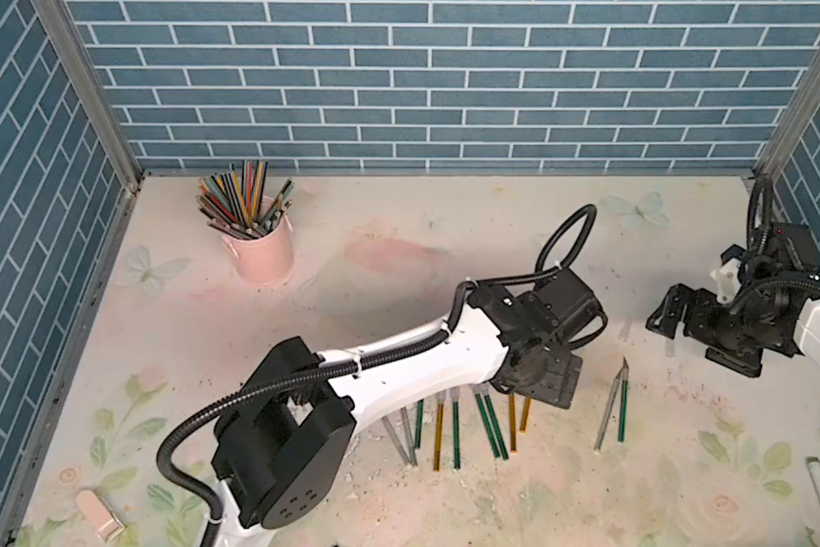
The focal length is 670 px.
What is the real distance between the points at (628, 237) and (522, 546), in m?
0.56
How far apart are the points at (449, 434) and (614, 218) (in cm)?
50.1
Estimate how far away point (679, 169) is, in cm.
127.3
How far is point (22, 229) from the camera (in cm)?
93.7
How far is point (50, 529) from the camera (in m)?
0.84
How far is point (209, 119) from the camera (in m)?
1.18
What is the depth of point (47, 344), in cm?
100.6
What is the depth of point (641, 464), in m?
0.89
